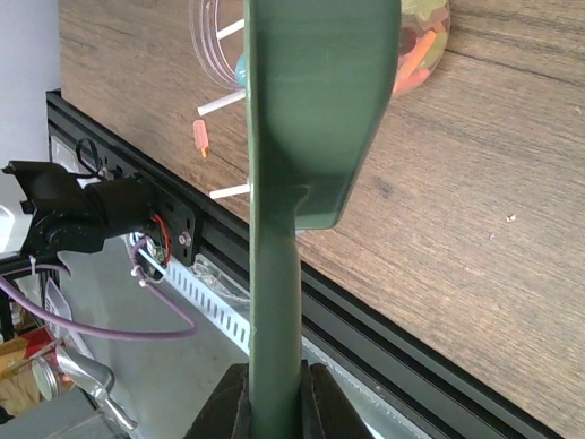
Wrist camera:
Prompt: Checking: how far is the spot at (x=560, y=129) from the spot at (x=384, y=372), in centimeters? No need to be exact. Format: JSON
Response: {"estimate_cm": 20}

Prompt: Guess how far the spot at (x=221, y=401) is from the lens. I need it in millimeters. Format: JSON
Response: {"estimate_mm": 73}

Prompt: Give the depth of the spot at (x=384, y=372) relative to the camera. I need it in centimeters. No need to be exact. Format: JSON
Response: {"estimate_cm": 33}

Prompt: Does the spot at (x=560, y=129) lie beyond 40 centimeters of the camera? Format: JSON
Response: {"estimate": false}

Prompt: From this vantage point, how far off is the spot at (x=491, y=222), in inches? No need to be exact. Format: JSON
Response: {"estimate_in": 10}

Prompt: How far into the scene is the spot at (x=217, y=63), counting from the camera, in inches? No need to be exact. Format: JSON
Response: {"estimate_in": 15}

